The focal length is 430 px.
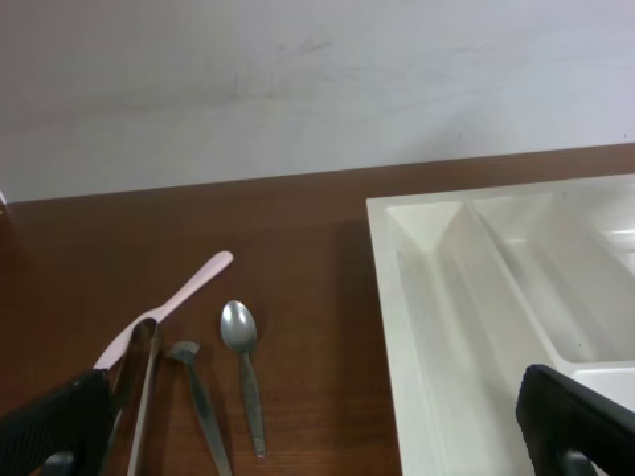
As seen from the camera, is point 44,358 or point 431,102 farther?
point 431,102

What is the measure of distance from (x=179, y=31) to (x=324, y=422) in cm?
48.9

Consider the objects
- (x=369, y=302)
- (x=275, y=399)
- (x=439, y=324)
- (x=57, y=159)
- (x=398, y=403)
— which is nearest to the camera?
(x=398, y=403)

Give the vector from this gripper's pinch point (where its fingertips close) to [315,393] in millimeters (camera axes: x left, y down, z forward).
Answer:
(1, 74, 201)

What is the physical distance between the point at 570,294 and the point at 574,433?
315mm

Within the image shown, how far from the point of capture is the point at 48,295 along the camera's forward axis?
0.440 meters

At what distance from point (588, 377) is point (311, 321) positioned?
0.653 ft

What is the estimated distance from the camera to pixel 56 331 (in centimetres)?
39.0

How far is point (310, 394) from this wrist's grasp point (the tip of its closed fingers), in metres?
0.214

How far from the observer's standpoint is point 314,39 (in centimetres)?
52.8

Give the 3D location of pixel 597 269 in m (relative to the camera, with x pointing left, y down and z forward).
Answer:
(-0.216, 0.024, 0.327)

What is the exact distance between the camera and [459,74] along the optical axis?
53.9cm

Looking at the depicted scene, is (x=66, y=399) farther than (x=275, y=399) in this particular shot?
No

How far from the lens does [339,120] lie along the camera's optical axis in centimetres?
57.8

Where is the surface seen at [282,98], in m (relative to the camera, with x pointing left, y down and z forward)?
(0.046, -0.184, 0.568)

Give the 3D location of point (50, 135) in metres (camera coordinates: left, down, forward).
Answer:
(0.382, -0.147, 0.613)

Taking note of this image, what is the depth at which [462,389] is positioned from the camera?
286 mm

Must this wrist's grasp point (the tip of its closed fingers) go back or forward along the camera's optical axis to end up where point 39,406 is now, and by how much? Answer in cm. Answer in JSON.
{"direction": "back", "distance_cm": 2.2}

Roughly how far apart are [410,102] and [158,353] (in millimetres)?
426

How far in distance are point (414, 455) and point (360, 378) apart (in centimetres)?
10.9

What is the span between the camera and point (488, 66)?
53.2cm

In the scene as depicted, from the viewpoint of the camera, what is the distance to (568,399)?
0.077 m

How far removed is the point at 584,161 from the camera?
53.8cm

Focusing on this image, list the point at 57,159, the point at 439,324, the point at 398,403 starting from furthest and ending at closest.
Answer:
the point at 57,159
the point at 439,324
the point at 398,403

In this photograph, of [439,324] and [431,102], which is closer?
[439,324]

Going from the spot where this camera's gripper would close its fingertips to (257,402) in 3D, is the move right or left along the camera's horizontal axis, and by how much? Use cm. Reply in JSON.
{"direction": "left", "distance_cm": 4.1}

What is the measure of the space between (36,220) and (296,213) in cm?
38.3
